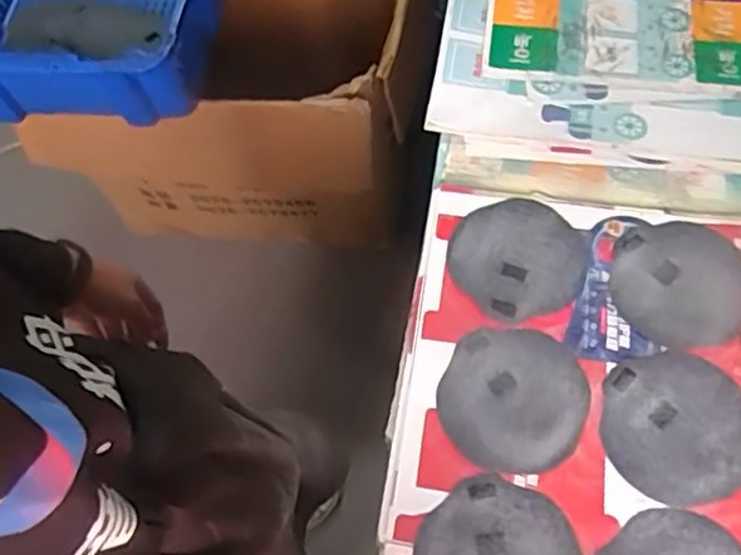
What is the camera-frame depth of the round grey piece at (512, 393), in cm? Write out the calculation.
Opposite edges: (435, 400), (590, 400)
True size across the view ≈ 15.7 cm
Apparent size = 590 - 435 = 155 px
Focal length ≈ 740 px
Distance from the camera = focal length · true size / apparent size = 740 · 15.7 / 155 = 75.0 cm
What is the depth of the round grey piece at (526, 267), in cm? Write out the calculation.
Opposite edges: (446, 260), (589, 260)
True size across the view ≈ 15.8 cm
Apparent size = 589 - 446 = 143 px
Distance from the camera = focal length · true size / apparent size = 740 · 15.8 / 143 = 81.8 cm
